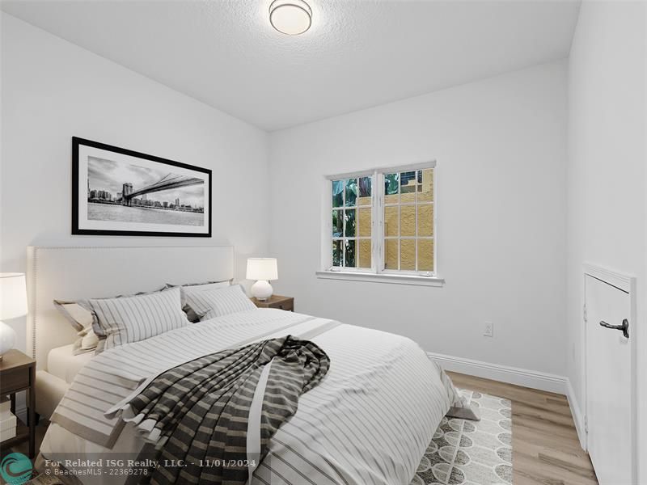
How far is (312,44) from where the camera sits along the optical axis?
2498 millimetres

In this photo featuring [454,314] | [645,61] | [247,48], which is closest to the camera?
[645,61]

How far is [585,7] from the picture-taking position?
195 centimetres

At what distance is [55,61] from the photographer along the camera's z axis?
2402 millimetres

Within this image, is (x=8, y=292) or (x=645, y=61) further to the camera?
(x=8, y=292)

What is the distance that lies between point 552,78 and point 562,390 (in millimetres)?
2493

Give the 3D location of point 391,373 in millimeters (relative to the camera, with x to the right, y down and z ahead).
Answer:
(363, 697, 1798)

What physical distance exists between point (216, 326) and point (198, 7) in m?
2.09

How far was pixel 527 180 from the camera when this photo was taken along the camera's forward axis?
283 centimetres

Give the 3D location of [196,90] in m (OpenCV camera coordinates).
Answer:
(-1.21, -1.45, 3.23)

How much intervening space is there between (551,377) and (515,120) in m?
2.15

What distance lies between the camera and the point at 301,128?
4148mm

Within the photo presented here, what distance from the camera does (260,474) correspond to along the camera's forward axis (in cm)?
117

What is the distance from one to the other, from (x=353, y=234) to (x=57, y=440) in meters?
2.99

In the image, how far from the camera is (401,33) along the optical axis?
237 centimetres

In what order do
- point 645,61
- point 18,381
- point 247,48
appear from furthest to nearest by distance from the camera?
point 247,48 → point 18,381 → point 645,61

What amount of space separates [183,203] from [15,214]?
4.20 ft

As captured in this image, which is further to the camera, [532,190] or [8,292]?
[532,190]

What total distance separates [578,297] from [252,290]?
2816 millimetres

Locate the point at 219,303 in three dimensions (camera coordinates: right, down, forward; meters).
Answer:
(-0.86, 0.51, 2.80)

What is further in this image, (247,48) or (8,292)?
(247,48)

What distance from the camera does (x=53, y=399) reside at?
6.86ft

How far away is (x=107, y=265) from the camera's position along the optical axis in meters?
2.61
